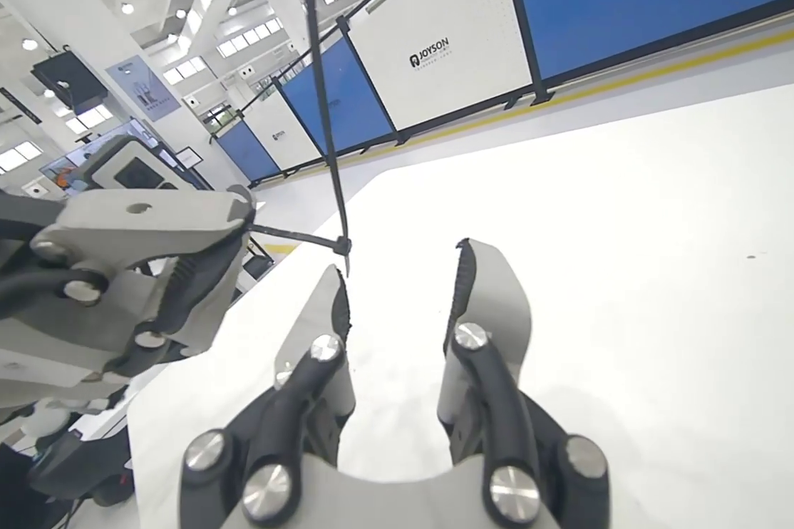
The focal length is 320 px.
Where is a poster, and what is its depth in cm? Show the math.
Position in the image: (135, 77)
Edge pixels: (131, 98), (157, 74)
Size in the image = √((157 − 131)² + (98 − 74)²) = 35 px
Physical size ≈ 40.5 cm
Depth = focal length × physical size / size in the image = 320 × 40.5 / 35 = 370.3 cm
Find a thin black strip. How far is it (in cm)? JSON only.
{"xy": [341, 22], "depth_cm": 258.9}
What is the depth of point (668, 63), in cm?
159.4
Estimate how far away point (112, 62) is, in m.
3.271
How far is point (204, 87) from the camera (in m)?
4.929
